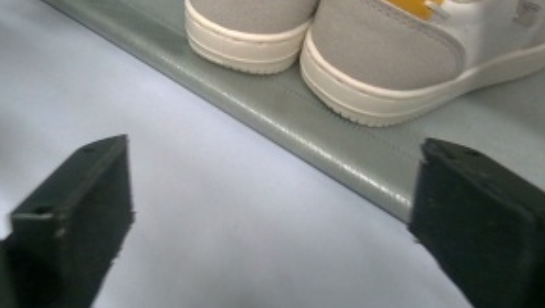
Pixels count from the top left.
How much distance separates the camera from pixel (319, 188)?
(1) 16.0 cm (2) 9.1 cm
1
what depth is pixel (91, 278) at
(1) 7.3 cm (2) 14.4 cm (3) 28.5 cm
1
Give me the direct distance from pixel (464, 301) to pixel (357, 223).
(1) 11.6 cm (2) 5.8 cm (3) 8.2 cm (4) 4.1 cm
4
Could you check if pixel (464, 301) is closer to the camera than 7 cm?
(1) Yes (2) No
2
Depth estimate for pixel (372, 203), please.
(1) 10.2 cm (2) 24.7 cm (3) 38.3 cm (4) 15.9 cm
4
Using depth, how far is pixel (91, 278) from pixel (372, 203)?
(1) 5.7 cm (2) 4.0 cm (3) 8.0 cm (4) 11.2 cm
4
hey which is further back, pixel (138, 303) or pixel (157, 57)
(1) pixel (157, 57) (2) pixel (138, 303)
1
